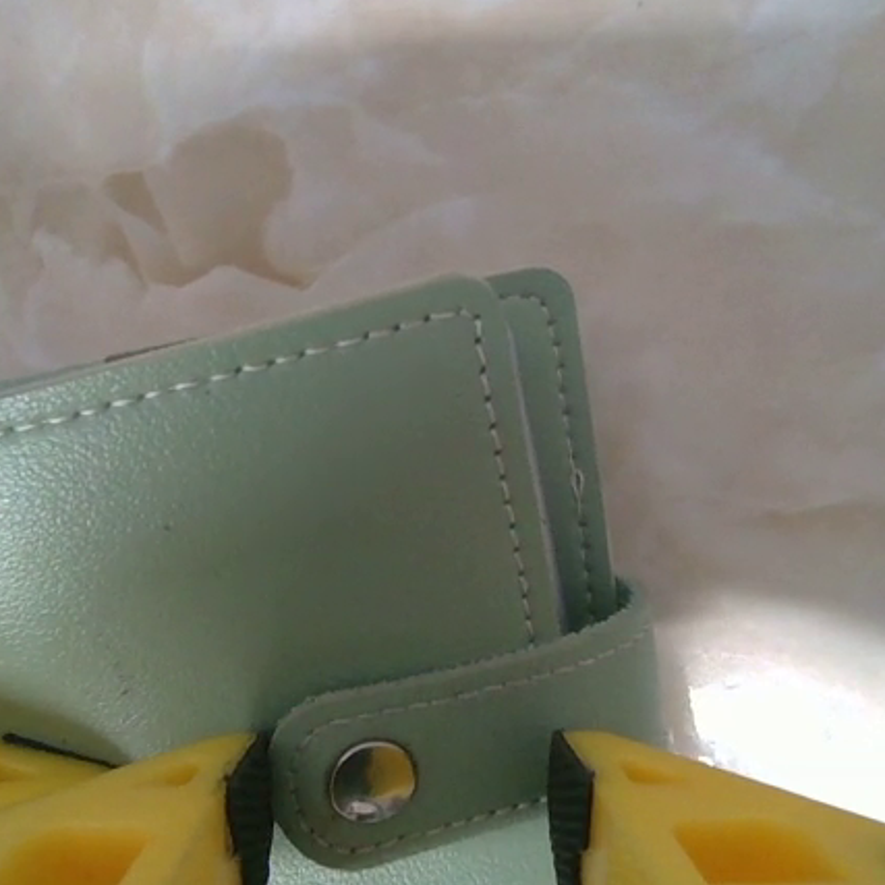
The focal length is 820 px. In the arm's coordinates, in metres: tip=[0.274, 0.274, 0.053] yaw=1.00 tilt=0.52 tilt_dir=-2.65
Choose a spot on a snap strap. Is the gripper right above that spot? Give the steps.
Snap strap: pixel (469, 714)
Where the gripper would land: (414, 770)
Error right in the image ~ 0.005 m
Error up in the image ~ 0.008 m
Image right, in the arm's axes = (cos(yaw), sin(yaw)) = (cos(1.00), sin(1.00)) = (0.540, 0.841)
Image up, in the arm's axes = (-sin(yaw), cos(yaw)) = (-0.841, 0.540)
Move = error right * image right + error up * image up = 0.005 * (0.540, 0.841) + 0.008 * (-0.841, 0.540) = (-0.004, 0.009) m
Goal = tip + move = (0.274, 0.274) + (-0.004, 0.009) = (0.270, 0.283) m
Length of the move = sqrt((-0.004)**2 + 0.009**2) = 0.010 m
Lined up (within 0.02 m)? 0.010 < 0.02, so yes
